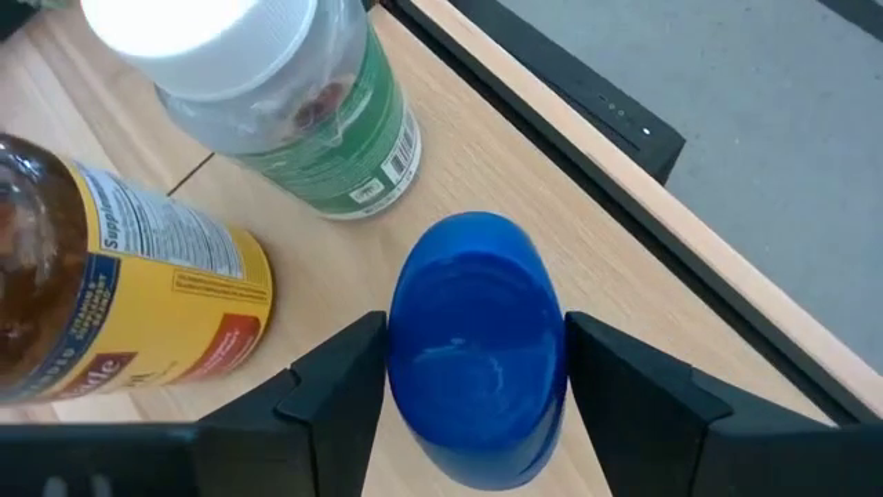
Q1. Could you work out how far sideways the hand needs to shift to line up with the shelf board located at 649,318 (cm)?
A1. 7.2 cm right, roughly.

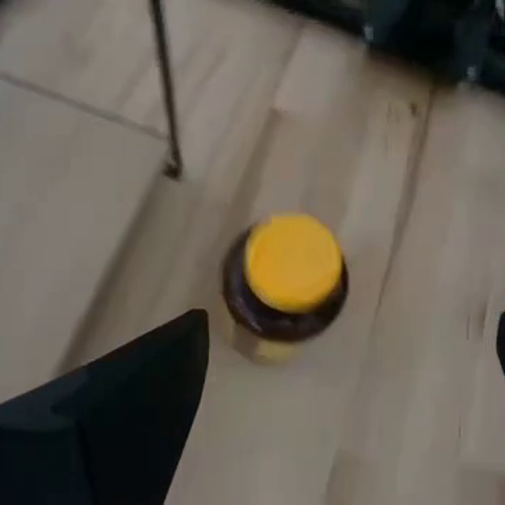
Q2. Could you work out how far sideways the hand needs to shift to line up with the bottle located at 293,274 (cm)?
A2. 2.3 cm left, roughly.

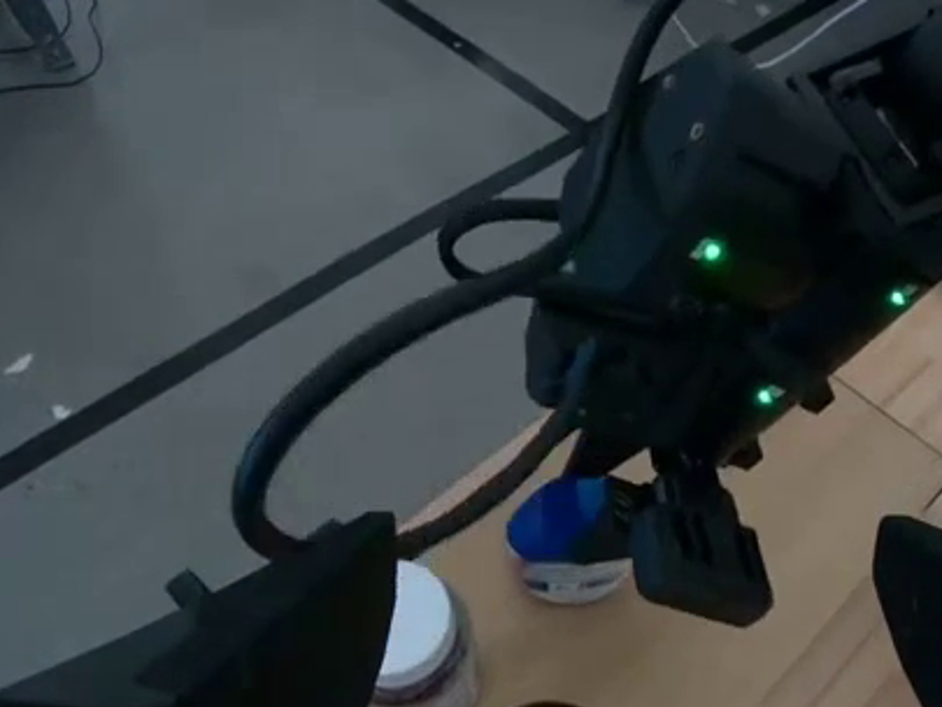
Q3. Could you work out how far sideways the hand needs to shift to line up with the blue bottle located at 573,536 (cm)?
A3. 1.5 cm left, roughly.

